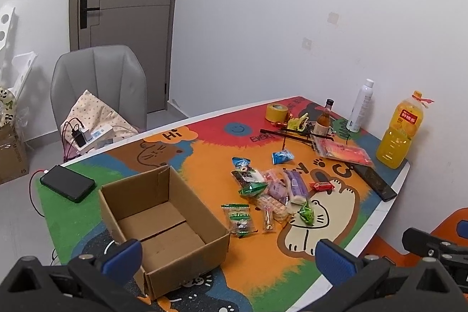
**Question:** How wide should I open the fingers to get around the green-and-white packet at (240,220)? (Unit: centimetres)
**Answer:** 4.9 centimetres

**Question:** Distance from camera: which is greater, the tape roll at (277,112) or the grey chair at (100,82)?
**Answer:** The grey chair

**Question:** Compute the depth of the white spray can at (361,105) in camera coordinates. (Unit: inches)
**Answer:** 37.7 inches

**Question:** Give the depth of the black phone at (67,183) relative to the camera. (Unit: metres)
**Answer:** 0.572 metres

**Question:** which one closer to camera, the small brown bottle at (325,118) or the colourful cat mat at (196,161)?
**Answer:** The colourful cat mat

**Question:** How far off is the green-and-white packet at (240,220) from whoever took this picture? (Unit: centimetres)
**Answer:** 55.6 centimetres

